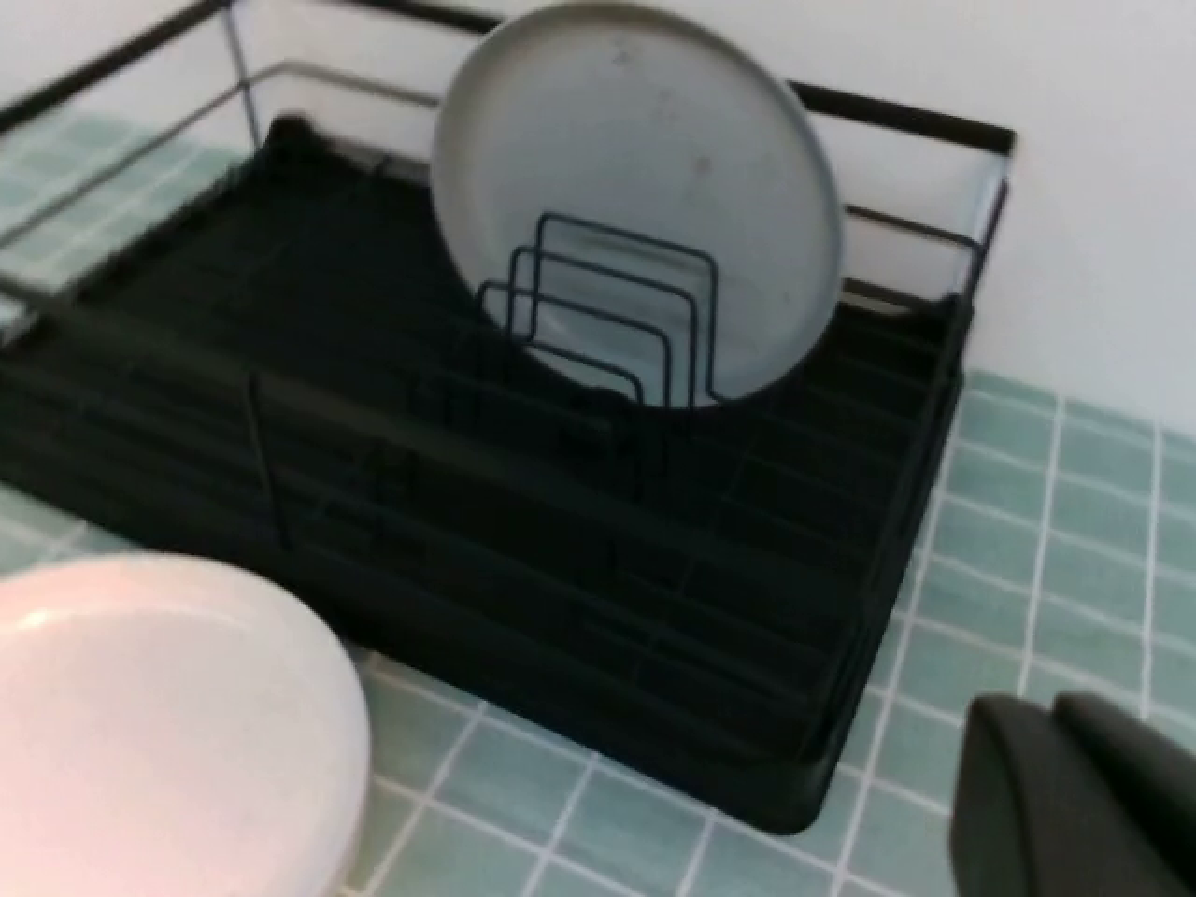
Q1. Ignore everything else; how wide is the dull grey-white plate located at (638, 187), in centimetres? Format: JSON
A1. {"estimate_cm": 20.5}

Q2. Tell me which of the brighter white plate located at (159, 720) and the green tiled table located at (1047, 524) is more distant from the lens. Format: JSON
A2. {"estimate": "green tiled table"}

Q3. How far is the dull grey-white plate located at (638, 187) from where the picture was taken, in centimetres? Format: JSON
A3. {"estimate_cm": 51.8}

